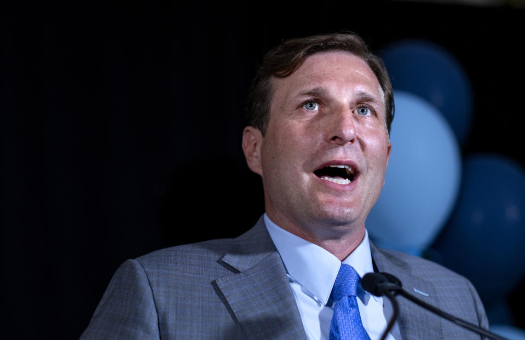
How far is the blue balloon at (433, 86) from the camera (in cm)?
225.7
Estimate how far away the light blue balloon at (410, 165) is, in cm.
213.5
